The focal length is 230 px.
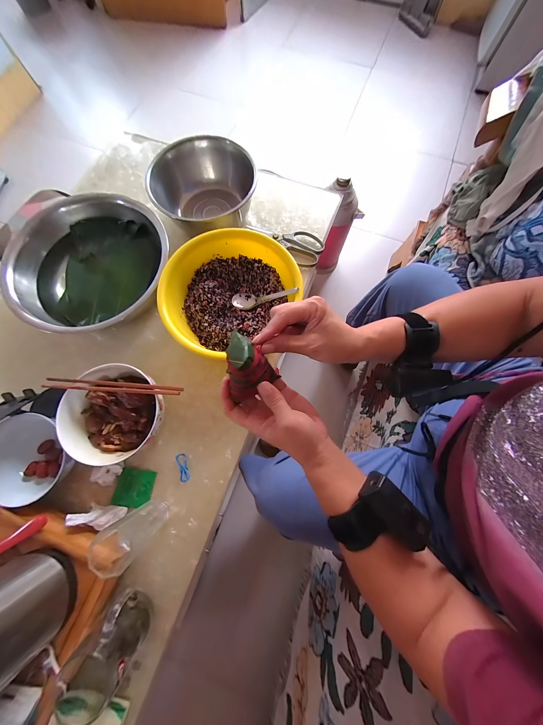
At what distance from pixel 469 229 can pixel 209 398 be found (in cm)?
79.7

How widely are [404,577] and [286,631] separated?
681 mm

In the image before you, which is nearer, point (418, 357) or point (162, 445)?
point (418, 357)

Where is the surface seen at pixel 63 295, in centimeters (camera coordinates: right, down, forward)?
(-45.4, -14.7, 50.2)

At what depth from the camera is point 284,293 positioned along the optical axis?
0.458 m

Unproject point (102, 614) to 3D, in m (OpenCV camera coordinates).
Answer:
(-0.285, 0.424, 0.386)

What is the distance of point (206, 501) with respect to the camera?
1.467ft

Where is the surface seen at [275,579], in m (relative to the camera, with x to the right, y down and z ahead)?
(0.013, 0.661, 0.700)

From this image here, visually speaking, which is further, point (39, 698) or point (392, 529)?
point (39, 698)

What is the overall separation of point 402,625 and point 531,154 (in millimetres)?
834

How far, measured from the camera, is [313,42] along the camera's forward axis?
1.454m

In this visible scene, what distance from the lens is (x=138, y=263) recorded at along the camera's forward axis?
0.540 metres

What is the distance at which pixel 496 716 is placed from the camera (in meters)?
0.141

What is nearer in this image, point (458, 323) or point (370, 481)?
point (370, 481)

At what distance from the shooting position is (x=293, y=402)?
0.951 feet

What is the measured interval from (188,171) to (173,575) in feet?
2.838

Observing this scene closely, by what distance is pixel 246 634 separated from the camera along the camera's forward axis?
65.0 cm

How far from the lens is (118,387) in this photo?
0.410m

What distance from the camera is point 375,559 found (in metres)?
0.234

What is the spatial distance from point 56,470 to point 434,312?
2.204ft

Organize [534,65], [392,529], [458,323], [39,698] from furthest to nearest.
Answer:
1. [534,65]
2. [39,698]
3. [458,323]
4. [392,529]

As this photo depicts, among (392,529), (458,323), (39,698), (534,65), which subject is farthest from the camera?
(534,65)

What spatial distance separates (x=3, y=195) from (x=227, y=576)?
2017 mm
